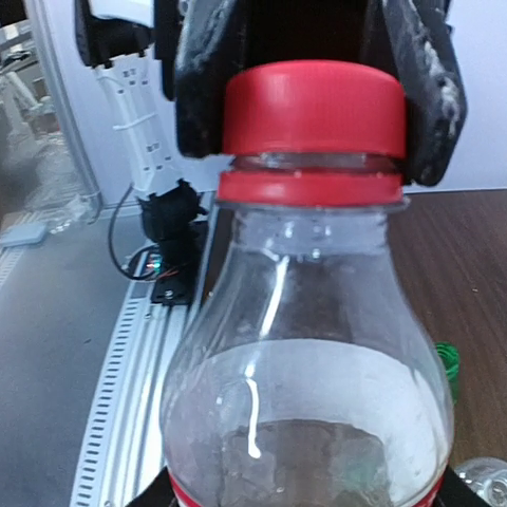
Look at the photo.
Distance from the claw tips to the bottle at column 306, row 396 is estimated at 1.9in.
